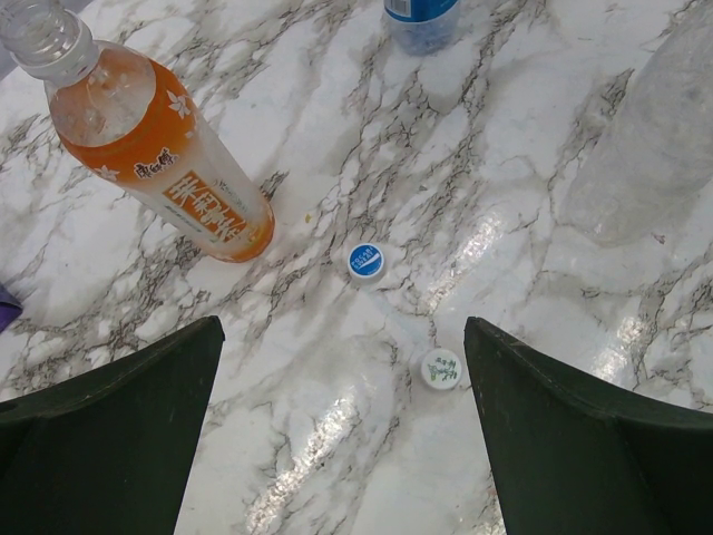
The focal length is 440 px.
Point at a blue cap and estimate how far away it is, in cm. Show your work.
Pixel: (368, 261)
Endpoints: (367, 243), (367, 280)
Span in the image = 280 - 243 = 37 px
Real span: about 2.9 cm
Depth = focal length * real span / span in the image = 440 * 2.9 / 37 = 34.5 cm
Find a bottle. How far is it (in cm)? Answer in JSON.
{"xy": [127, 119], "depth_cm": 19.6}
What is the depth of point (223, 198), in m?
0.275
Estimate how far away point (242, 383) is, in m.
0.335
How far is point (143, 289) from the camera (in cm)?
36.8
